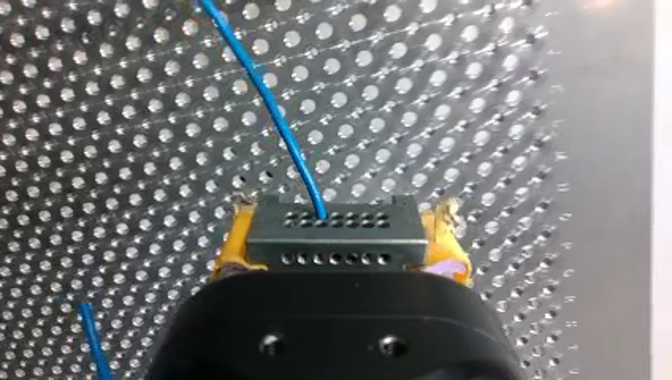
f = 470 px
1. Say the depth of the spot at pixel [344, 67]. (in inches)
11.1 inches.
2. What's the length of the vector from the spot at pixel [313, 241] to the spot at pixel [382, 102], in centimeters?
18.5 centimeters.
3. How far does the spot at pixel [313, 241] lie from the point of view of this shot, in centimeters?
11.6 centimeters.
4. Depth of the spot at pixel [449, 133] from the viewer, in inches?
11.2 inches.
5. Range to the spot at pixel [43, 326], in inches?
15.8 inches.
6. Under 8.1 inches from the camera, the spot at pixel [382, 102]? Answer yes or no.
No.
